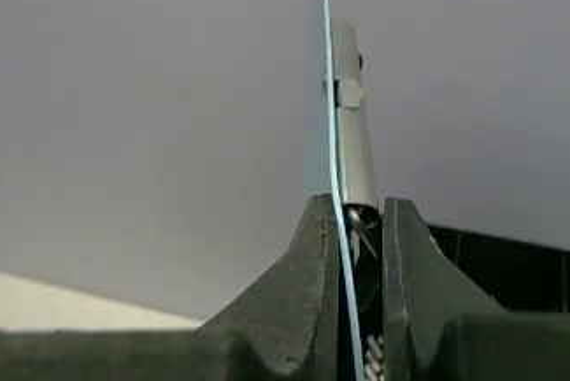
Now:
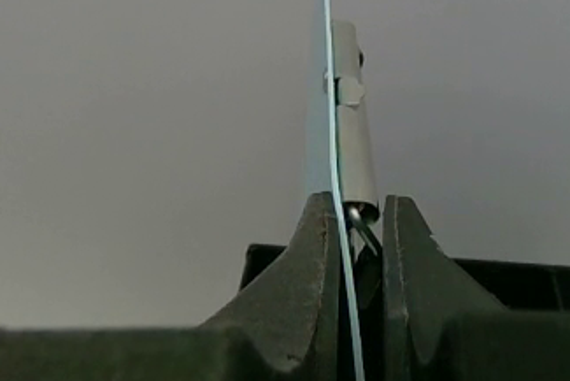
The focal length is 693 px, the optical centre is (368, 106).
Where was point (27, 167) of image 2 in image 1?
[207, 152]
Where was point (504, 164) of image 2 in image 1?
[543, 182]
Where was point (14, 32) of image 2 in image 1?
[215, 59]
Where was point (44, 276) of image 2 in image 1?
[205, 234]
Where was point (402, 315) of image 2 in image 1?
on the gripper
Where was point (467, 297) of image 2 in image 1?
on the gripper
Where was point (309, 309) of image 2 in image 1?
on the gripper
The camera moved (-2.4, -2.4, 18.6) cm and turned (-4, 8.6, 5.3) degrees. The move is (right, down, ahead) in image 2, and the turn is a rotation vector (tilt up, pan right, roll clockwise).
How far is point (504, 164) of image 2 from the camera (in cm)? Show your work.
In image 1: (543, 182)
Lens distortion: small
Without the rotation = (543, 182) rotated by (4, -8.6, -5.3) degrees = (439, 121)
Shift in x = 439 − 504 = -65 px
Pixels from centre = 439 − 368 = 71 px
Depth = (focal length × move right − pixels from centre × move ahead) ÷ shift = (693 × (-2.4) − 71 × 18.6) ÷ (-65) = (-1663.2 − 1320.6) ÷ (-65) = -2983.8 ÷ (-65) = 45.9 cm
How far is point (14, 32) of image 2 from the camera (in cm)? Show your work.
In image 1: (215, 59)
Lens distortion: small
Without the rotation = (215, 59) rotated by (4, -8.6, -5.3) degrees = (94, 27)
Shift in x = 94 − 14 = 80 px
Pixels from centre = 94 − 368 = -274 px
Depth = (focal length × move right − pixels from centre × move ahead) ÷ shift = (693 × (-2.4) − (-274) × 18.6) ÷ 80 = (-1663.2 − (-5096.4)) ÷ 80 = 3433.2 ÷ 80 = 42.9 cm
